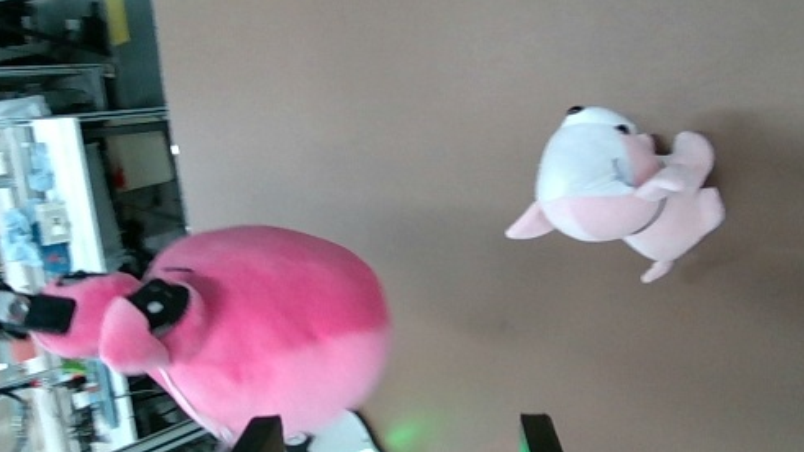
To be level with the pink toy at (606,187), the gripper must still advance 33.6 cm.
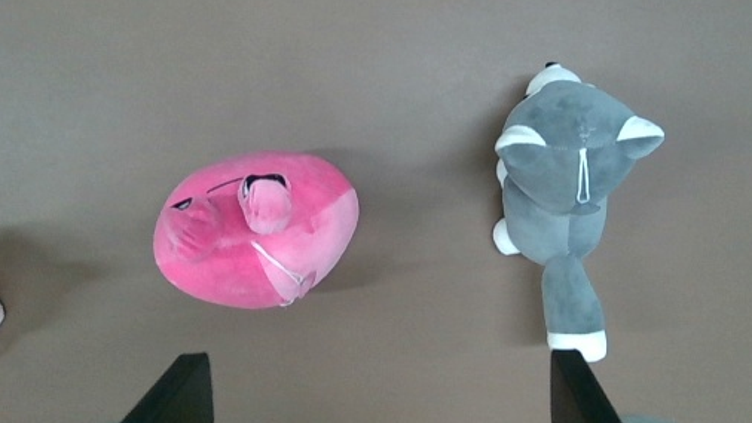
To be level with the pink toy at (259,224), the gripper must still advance 27.5 cm.
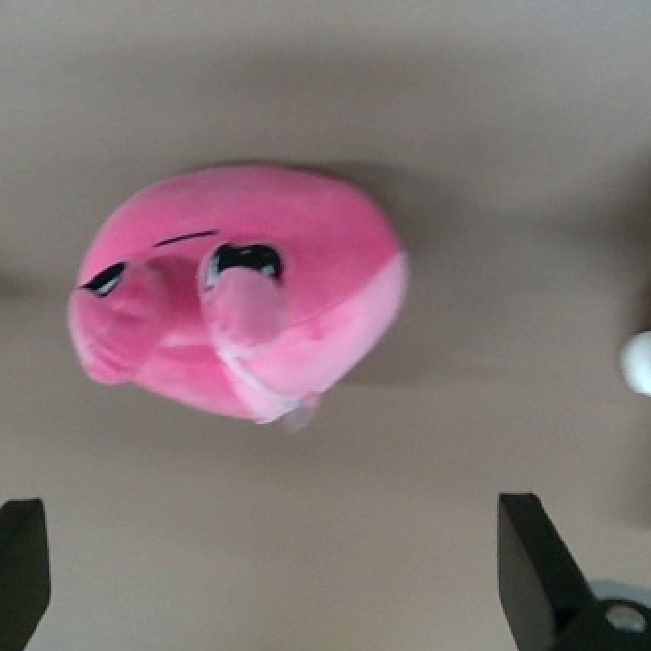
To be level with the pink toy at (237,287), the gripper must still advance 16.5 cm.
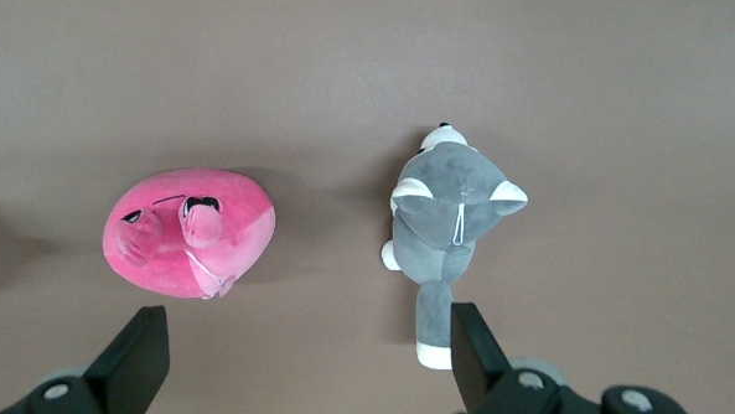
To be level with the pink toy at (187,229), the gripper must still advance 28.0 cm.
